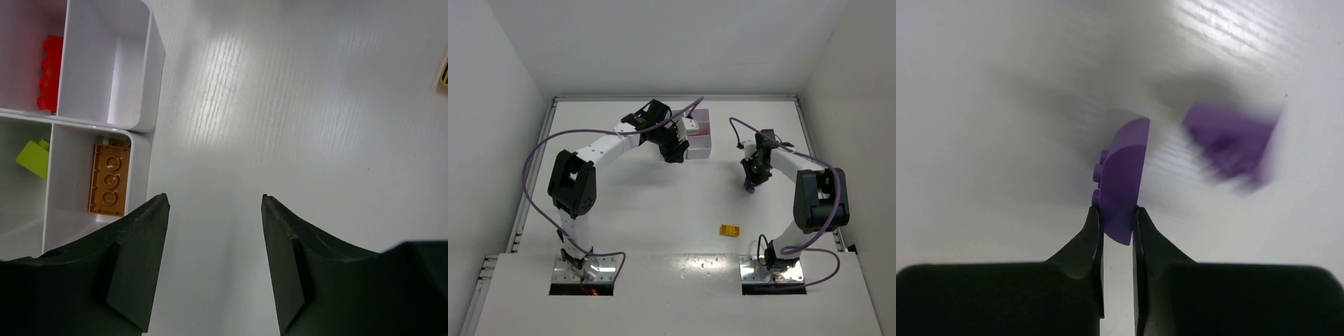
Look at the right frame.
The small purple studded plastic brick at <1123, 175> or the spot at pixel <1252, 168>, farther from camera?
The spot at pixel <1252, 168> is the more distant one.
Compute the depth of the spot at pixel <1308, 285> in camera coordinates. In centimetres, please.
Estimated at 3.2cm.
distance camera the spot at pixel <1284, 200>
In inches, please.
I'd say 6.8in.
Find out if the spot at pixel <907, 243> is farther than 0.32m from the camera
No
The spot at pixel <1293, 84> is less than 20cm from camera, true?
Yes
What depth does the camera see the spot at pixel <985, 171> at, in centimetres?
About 16.9cm from the camera.
